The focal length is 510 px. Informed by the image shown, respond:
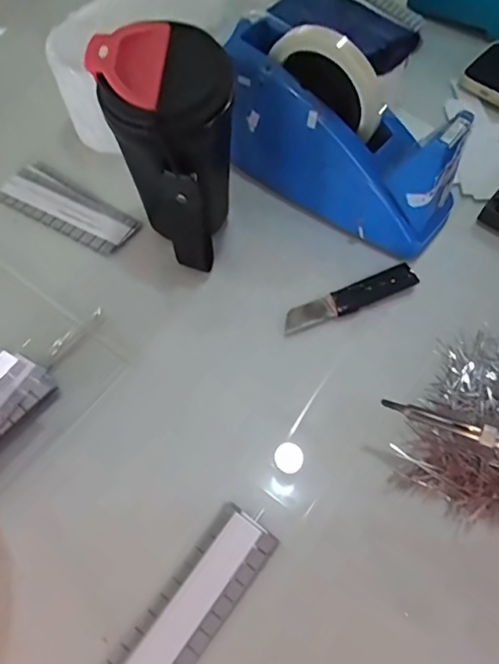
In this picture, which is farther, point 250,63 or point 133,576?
point 250,63

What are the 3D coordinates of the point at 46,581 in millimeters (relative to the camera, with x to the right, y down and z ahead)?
(-122, 150, 308)

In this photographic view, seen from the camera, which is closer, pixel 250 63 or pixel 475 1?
pixel 250 63

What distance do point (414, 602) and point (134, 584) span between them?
165mm

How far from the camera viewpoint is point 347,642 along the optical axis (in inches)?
11.32

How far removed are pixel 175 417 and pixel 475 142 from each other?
0.36 m

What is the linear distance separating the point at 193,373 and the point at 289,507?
115 mm

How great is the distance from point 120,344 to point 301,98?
22.8 cm

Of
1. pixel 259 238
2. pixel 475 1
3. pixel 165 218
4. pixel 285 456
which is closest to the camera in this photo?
pixel 285 456

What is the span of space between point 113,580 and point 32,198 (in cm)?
31.8

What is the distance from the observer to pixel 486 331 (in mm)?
379

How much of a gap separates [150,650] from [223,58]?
35.9 cm

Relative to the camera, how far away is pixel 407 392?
35.7 cm

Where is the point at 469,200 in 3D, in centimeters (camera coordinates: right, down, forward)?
(19.2, -11.5, 44.5)

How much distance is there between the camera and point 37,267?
0.41 m

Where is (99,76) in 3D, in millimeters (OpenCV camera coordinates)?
(-90, -154, 306)

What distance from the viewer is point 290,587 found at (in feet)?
0.99

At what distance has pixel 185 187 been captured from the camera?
337mm

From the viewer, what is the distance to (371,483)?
33.3 cm

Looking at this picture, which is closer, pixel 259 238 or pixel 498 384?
pixel 498 384

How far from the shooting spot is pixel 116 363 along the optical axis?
1.212 feet

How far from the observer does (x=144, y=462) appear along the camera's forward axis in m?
0.34

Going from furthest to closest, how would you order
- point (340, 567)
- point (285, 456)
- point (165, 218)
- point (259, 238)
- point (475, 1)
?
point (475, 1)
point (259, 238)
point (165, 218)
point (285, 456)
point (340, 567)
